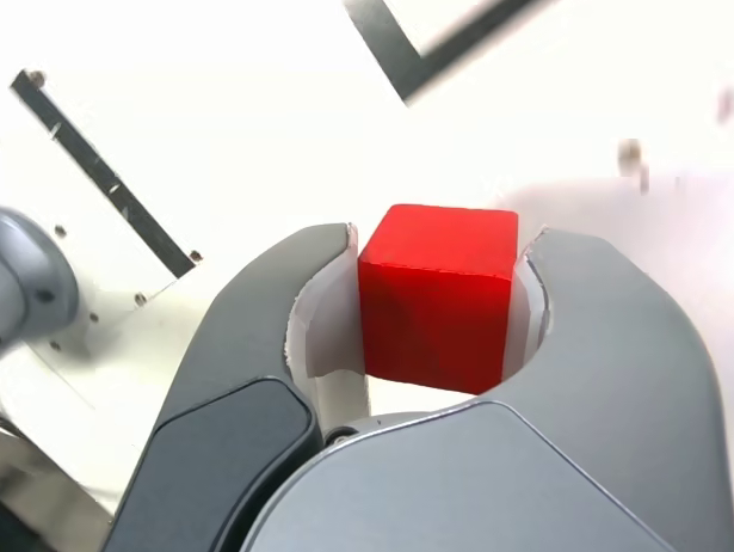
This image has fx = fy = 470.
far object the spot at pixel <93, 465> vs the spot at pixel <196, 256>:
The spot at pixel <93, 465>.
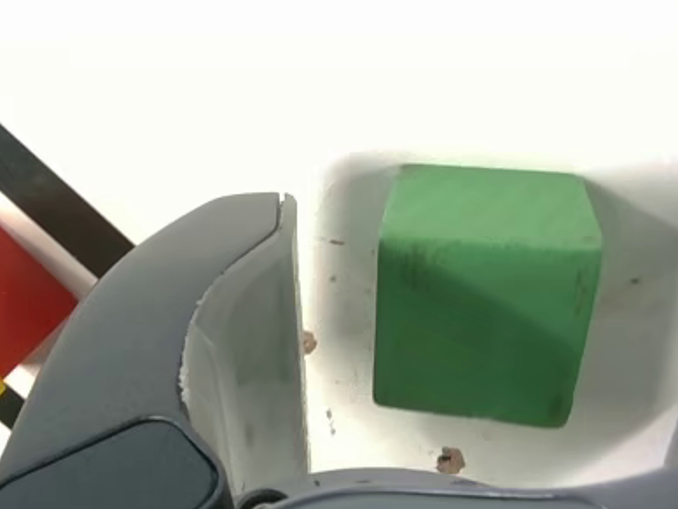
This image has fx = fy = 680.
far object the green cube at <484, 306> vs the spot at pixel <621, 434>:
The spot at pixel <621, 434>.
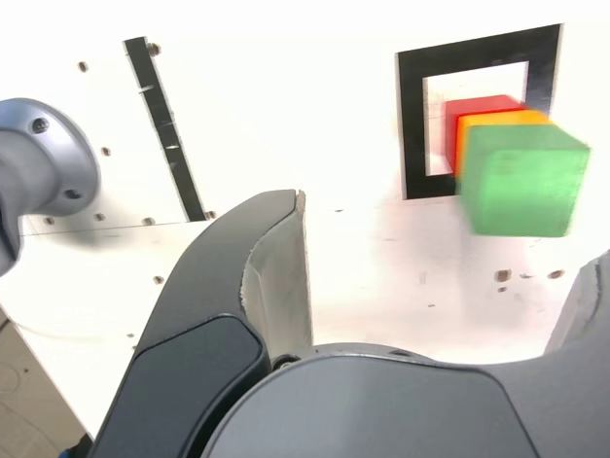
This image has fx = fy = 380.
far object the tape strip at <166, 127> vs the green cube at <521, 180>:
The tape strip.
